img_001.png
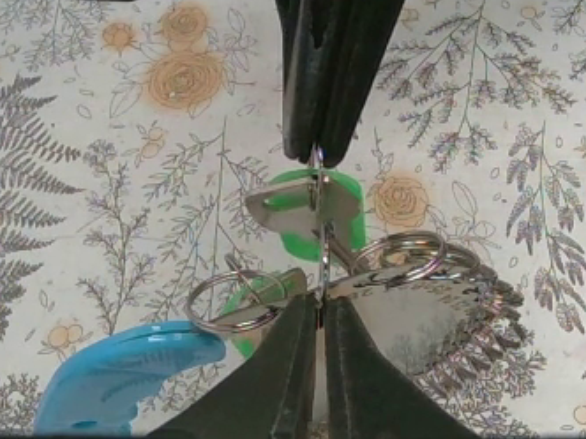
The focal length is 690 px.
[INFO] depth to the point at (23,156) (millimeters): 371
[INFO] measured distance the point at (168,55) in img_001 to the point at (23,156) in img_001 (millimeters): 95
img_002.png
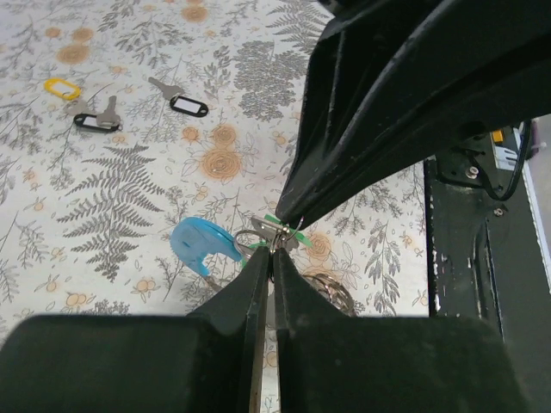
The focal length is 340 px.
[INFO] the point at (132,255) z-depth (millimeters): 315
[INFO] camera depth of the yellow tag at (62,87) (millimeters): 403
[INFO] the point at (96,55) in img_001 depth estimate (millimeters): 399
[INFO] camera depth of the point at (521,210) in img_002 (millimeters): 373
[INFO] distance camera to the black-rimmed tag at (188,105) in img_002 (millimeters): 407
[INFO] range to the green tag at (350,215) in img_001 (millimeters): 151
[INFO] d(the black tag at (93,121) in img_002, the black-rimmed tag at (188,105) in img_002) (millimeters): 108
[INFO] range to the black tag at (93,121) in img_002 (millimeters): 378
